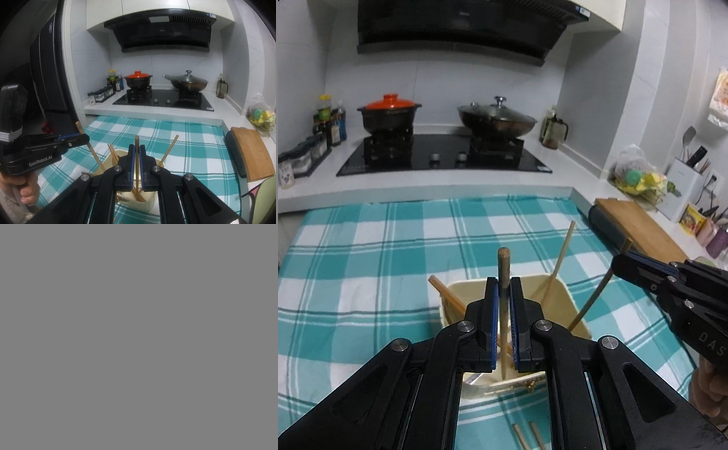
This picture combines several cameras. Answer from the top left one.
The range from the camera to the point at (125, 177) is 0.071 meters.
Comparing the point at (53, 118) with the point at (106, 148), the nearer to the camera is the point at (106, 148).
The estimated distance from the point at (53, 118) to the point at (201, 100) is 1.591 meters.
